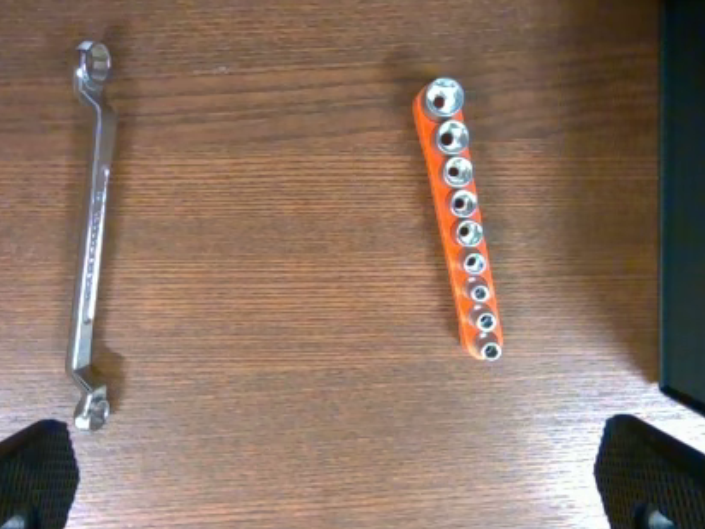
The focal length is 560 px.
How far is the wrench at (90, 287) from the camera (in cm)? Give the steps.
Actual size ≈ 16.2 cm
Edges: (88, 428), (95, 41)
Apparent size = √((95 - 88)² + (428 - 41)²) = 387 px
Distance = focal length · actual size / apparent size = 560 · 16.2 / 387 = 23.4 cm
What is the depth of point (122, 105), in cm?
23.8
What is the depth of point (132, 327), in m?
0.247
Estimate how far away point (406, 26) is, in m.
0.241
